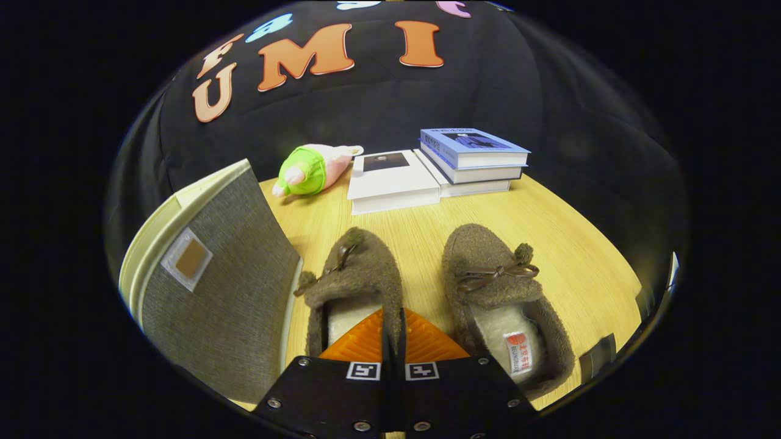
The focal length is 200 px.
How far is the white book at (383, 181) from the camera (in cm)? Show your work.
Real size ≈ 16.2 cm
Edge pixels: (349, 186), (431, 175)
Size in the image = √((431 − 349)² + (186 − 175)²) = 83 px
Depth = focal length × real size / size in the image = 200 × 16.2 / 83 = 39.0 cm
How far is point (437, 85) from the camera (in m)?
0.515
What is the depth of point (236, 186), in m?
0.124
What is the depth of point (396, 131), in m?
0.628
